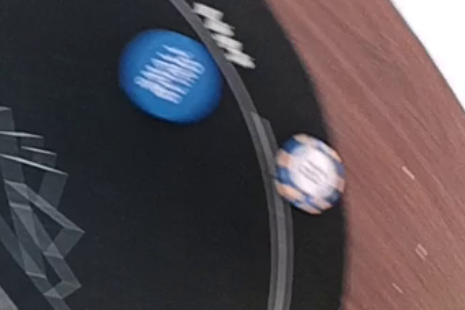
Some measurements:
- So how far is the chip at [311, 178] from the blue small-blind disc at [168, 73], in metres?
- 0.102 m
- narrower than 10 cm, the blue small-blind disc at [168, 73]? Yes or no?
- Yes.
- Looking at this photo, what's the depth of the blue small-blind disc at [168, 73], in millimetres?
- The blue small-blind disc at [168, 73] sits about 241 mm away.
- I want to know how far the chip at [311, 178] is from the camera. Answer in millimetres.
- About 262 mm from the camera.
